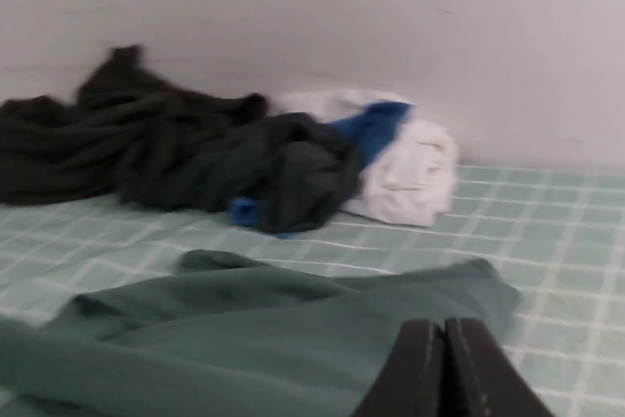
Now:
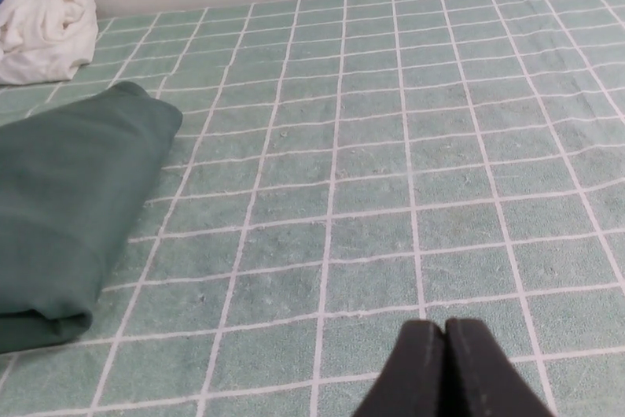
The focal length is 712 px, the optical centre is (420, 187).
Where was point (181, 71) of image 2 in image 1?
[519, 240]
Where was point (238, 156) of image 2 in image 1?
[565, 351]
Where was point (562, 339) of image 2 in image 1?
out of view
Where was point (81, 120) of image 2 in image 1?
[444, 294]
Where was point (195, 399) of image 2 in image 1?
out of view
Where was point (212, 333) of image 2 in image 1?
out of view
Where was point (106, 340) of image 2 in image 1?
out of view
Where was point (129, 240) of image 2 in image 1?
out of view
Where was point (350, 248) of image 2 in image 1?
out of view
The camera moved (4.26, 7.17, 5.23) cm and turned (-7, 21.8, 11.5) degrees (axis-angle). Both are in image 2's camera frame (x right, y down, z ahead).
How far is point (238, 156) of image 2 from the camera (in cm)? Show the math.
Match in image 1: (565, 351)
Lens distortion: small
Without the rotation = (565, 351) rotated by (7, -21.8, -11.5) degrees = (313, 256)
Shift in y = 256 - 156 = 100 px
Pixels from centre = 256 - 187 = 69 px
Depth = (focal length · move down - pixels from centre · move ahead) / shift = (712 · 7.17 - 69 · 5.23) / 100 = (5105.04 - 360.87) / 100 = 4744.17 / 100 = 47.4 cm
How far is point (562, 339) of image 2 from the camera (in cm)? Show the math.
Match in image 1: out of view, so can't triangulate
Depth ≈ 31.7 cm
